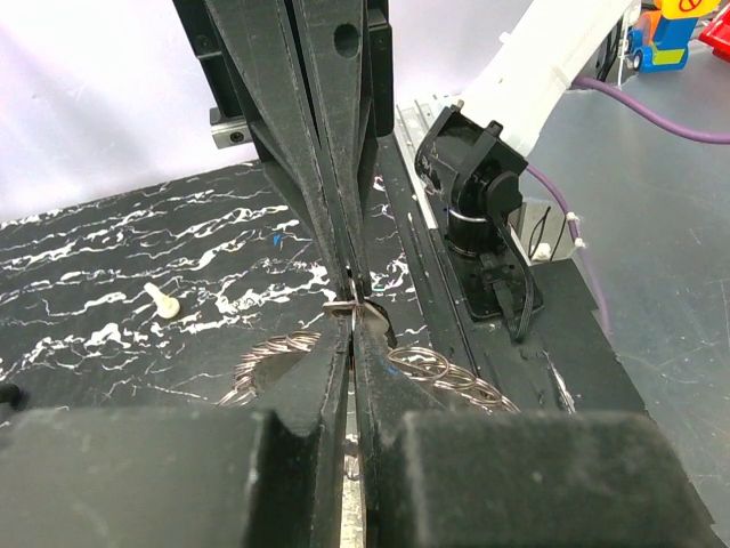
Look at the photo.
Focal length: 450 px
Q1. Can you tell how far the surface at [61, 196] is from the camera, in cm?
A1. 68 centimeters

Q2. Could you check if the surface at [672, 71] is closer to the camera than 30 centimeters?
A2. Nope

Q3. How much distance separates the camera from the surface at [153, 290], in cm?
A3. 48 centimeters

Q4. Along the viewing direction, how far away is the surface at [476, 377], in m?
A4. 0.39 meters

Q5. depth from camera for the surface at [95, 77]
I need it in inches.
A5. 22 inches

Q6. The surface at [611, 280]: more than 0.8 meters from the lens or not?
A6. Nope

